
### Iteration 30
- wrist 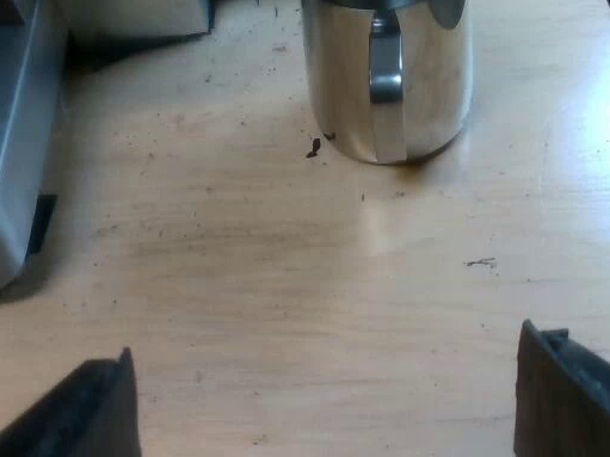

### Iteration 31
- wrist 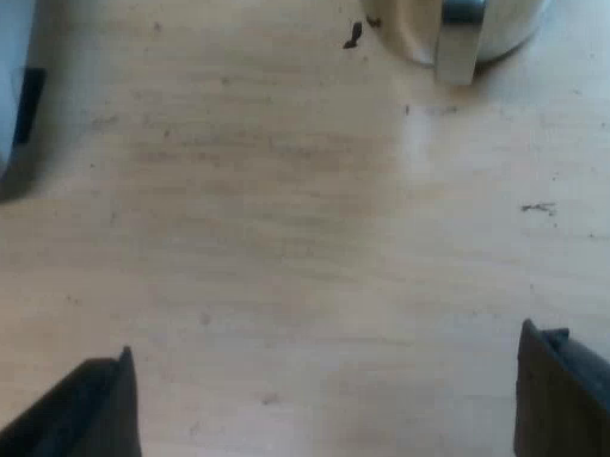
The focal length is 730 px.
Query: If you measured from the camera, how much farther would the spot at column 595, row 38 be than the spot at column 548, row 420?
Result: about 7.7 inches
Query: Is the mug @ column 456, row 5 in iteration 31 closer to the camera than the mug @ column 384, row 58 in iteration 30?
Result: yes
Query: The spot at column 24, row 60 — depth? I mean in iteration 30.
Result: about 14.3 inches
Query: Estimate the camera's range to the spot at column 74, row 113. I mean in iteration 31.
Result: about 12.3 inches
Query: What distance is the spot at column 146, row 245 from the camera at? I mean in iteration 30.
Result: about 13.7 inches
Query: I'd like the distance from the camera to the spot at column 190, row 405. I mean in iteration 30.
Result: about 11.6 inches
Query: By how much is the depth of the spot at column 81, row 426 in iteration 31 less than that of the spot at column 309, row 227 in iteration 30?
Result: 9.9 inches
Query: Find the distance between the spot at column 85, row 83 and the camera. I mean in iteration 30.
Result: about 16.8 inches
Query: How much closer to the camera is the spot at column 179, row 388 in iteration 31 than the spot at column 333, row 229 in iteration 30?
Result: 2.9 inches
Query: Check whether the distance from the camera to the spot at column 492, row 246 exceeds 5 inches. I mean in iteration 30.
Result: yes
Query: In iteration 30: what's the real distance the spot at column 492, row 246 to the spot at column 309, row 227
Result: about 3.3 inches
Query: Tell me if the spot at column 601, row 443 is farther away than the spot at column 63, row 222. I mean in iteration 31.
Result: no
